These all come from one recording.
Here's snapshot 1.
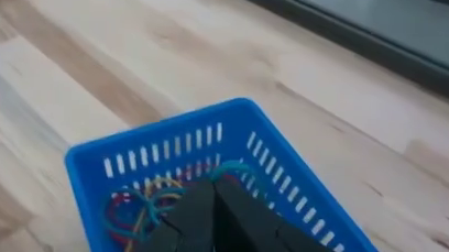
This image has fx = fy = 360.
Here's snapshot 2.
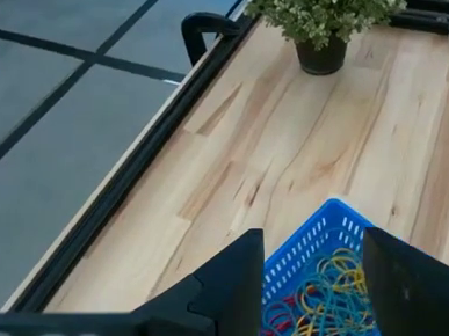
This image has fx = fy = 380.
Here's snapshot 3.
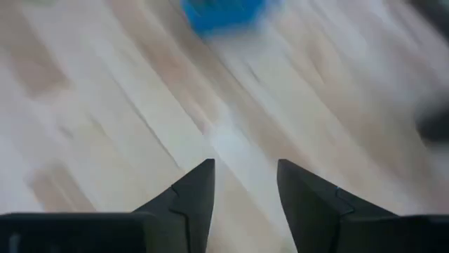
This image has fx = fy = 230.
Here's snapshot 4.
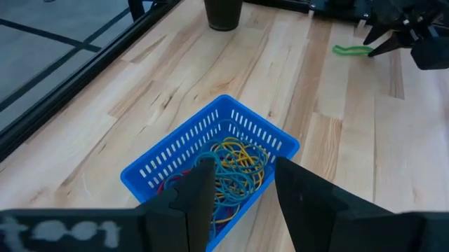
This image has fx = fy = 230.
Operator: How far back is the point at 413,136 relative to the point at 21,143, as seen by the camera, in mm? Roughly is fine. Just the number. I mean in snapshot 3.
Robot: 59
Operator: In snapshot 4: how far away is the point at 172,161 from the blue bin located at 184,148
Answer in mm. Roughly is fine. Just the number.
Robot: 20
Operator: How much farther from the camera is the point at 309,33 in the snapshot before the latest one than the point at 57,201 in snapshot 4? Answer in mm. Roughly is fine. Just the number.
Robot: 72
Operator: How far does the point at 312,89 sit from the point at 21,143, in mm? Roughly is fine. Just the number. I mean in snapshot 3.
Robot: 354
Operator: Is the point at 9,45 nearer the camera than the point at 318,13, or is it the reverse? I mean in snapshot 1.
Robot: point at 9,45
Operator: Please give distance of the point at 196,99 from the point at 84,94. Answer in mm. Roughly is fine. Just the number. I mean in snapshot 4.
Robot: 183
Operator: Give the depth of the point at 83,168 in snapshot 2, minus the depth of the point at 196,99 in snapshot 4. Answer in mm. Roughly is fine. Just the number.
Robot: 1337
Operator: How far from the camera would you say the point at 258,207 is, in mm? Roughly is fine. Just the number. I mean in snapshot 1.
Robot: 84
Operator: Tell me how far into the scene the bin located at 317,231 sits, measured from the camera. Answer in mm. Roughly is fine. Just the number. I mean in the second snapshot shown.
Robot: 357
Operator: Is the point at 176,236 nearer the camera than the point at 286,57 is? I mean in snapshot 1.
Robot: Yes.
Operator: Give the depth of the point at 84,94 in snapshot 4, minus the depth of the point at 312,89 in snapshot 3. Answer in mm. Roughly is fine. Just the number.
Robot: 55
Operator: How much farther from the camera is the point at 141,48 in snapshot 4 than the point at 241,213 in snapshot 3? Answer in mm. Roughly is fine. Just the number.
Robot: 186
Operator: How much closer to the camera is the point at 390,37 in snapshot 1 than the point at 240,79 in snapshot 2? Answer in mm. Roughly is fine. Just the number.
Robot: 197
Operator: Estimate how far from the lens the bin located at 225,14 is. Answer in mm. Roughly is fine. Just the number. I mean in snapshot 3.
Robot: 260
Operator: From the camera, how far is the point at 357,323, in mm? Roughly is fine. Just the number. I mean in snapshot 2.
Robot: 315
